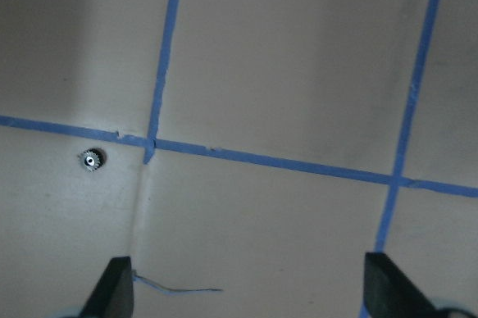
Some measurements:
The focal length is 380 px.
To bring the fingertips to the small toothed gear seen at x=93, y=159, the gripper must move 0.137 metres to the left, 0.001 metres up and 0.222 metres forward.
